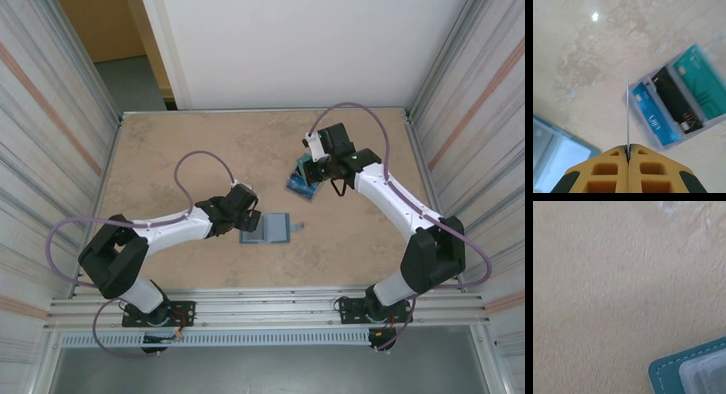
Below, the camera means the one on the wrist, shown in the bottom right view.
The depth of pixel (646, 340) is 15.0 centimeters.
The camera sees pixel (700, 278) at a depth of 15.1 centimeters.
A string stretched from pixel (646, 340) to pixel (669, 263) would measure 3.4 centimeters.
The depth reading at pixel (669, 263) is 15.4 centimeters.
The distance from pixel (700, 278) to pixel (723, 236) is 2.1 centimeters.
